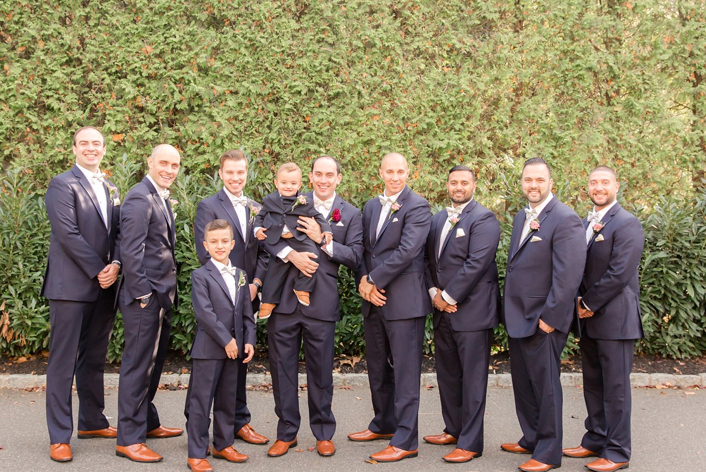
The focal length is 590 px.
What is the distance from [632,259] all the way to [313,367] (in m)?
2.65

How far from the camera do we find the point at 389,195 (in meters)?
5.08

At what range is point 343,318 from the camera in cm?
707

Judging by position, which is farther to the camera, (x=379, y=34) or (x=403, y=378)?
(x=379, y=34)

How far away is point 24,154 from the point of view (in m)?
7.75

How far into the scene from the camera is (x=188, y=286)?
22.6 ft

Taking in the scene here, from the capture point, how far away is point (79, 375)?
5099 mm

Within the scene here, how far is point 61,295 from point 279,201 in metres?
1.89

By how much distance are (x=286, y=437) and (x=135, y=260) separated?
1891mm

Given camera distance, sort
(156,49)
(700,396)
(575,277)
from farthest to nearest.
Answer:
1. (156,49)
2. (700,396)
3. (575,277)

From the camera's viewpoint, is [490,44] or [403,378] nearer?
[403,378]

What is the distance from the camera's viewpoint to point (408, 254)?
4.80 m

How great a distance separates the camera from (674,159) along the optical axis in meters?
8.26

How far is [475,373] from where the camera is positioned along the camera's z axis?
15.9 ft

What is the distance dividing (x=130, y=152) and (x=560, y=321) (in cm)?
591

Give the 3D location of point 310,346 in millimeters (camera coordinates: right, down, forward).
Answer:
(-351, 907, 4902)

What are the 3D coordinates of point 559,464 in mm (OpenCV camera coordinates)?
(1587, 1759, 4647)

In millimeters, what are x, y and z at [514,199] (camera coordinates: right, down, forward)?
(2137, -482, 7917)

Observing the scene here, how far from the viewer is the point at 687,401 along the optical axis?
21.0ft

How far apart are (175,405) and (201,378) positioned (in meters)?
1.76

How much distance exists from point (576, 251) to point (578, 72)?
4.49 m

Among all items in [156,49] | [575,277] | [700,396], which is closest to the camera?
[575,277]

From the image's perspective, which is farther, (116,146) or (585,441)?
(116,146)
